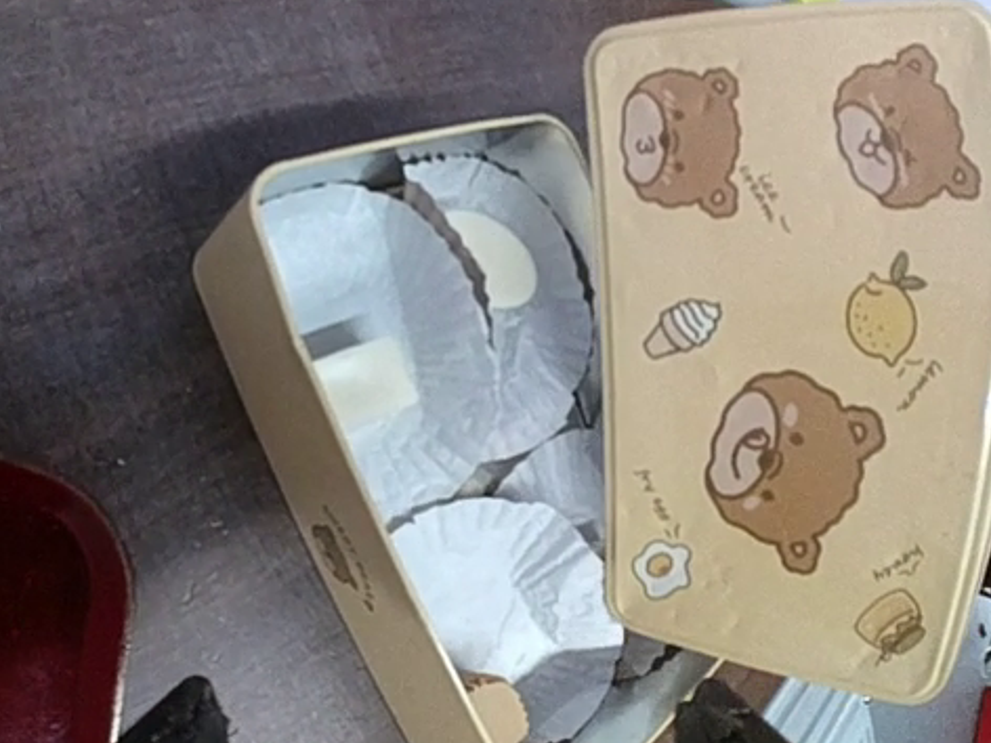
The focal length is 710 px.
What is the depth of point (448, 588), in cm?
21.0
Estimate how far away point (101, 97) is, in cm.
18.1
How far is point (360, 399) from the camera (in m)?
0.19
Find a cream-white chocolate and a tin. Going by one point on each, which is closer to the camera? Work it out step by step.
Cream-white chocolate: at (366, 387), depth ~ 19.2 cm
Tin: at (282, 303), depth ~ 15.1 cm
Compare the depths: 15.1 < 19.2
Closer to the camera: tin
